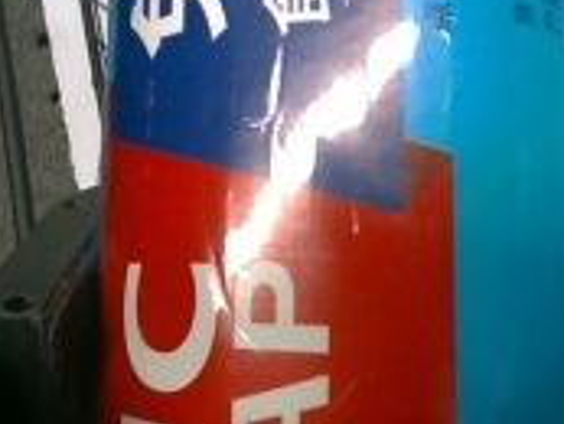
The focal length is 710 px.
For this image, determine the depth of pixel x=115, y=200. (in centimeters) Looks like 7.4 centimeters.
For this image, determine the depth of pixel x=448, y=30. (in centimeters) Looks like 6.2 centimeters.
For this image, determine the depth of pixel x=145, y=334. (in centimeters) Looks like 6.9 centimeters.
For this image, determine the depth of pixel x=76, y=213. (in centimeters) Looks like 9.0 centimeters.
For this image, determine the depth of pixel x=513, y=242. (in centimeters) Looks like 6.2 centimeters.
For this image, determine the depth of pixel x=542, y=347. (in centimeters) Looks like 6.3 centimeters.
